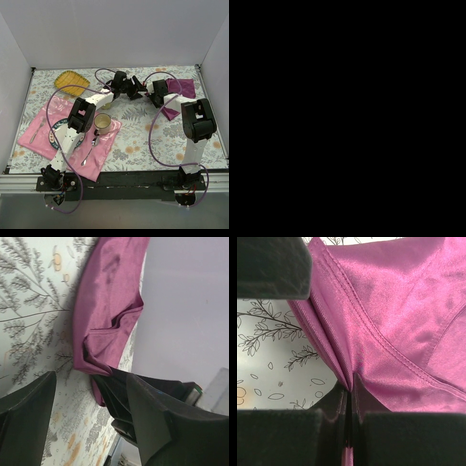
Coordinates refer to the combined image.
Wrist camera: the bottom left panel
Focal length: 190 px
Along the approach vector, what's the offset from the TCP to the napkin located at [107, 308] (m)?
0.144 meters.
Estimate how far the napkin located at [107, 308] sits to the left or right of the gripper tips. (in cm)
Right: 2.4 centimeters.
